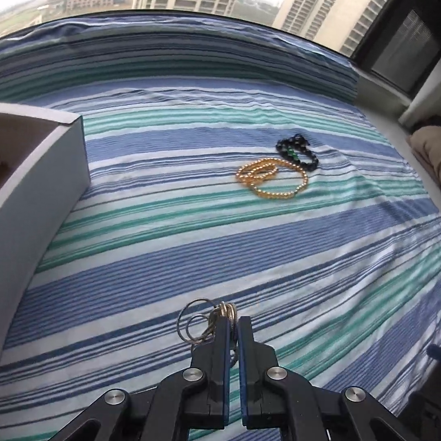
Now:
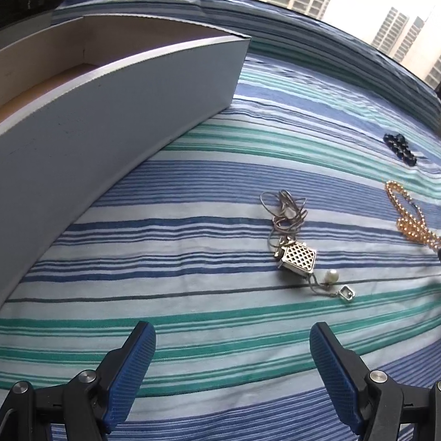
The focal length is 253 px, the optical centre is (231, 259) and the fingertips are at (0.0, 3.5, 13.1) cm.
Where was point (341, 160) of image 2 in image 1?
[212, 210]
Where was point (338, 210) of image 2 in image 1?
[202, 286]
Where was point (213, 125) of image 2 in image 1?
[73, 223]
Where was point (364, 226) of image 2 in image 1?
[233, 293]
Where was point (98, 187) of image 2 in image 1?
[1, 335]
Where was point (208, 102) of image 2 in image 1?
[64, 200]
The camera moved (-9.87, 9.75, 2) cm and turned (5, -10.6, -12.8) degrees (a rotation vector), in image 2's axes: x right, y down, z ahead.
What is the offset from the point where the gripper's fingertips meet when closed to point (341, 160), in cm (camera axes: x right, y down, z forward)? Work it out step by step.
In image 1: (212, 210)
Lens distortion: too large to triangulate
Depth ≈ 28.5 cm
Right of the camera ≈ 14.2 cm
Down from the camera ≈ -12.7 cm
From the fingertips = (right, down, depth) − fingertips = (14.2, -12.7, 28.5) − (0.0, 3.5, 13.1) = (14.2, -16.2, 15.4) cm
Between the fingers? no
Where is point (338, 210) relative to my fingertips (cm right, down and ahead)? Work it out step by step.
In image 1: (202, 286)
Lens distortion: too large to triangulate
Depth ≈ 23.6 cm
Right of the camera ≈ 10.8 cm
Down from the camera ≈ -4.9 cm
From the fingertips = (right, down, depth) − fingertips = (10.8, -4.9, 23.6) − (0.0, 3.5, 13.1) = (10.8, -8.4, 10.5) cm
Between the fingers? no
